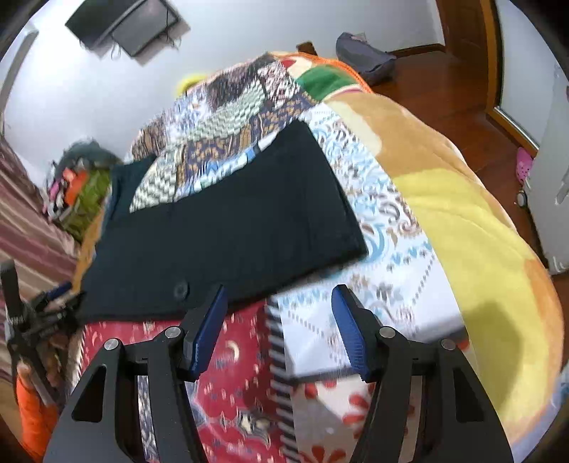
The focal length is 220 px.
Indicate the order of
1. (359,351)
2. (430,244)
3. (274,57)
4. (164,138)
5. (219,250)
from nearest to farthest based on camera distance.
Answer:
(359,351), (430,244), (219,250), (274,57), (164,138)

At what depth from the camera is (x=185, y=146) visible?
1.290 ft

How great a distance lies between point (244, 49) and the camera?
105.9cm

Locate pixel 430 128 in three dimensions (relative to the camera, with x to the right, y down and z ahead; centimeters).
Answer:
(16.1, -11.3, 17.0)

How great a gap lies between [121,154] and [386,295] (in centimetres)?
202.5

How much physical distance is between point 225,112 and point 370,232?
1.703 feet

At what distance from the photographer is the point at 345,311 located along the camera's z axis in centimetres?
9.1

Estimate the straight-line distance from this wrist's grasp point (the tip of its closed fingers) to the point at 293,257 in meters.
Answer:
0.03

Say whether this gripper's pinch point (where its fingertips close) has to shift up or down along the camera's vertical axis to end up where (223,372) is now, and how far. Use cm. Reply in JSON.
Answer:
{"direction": "down", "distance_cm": 5.8}

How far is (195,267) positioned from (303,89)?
331 millimetres

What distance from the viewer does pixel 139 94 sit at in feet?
3.58

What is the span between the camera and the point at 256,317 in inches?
5.50

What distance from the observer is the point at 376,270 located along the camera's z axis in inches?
4.33

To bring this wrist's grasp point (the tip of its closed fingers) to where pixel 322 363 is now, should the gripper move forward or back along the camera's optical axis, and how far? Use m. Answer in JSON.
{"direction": "back", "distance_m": 0.025}

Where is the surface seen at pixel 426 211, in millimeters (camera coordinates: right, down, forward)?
(93, -15, 114)

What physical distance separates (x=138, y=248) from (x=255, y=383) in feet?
0.71

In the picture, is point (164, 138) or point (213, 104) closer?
point (213, 104)

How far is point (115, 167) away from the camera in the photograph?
0.55 meters

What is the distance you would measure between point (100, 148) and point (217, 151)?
166.6 cm

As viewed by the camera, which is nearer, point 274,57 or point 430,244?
point 430,244

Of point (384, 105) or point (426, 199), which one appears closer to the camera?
point (426, 199)

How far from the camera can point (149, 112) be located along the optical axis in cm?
122.9

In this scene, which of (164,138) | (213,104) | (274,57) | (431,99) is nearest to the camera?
(274,57)

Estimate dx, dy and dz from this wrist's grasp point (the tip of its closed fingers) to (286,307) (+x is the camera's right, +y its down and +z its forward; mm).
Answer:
(4, 8, 3)

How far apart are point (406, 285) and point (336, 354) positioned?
0.05m

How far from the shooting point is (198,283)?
0.17m

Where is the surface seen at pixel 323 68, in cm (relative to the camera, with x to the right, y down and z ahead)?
(8.2, -30.5, 30.8)
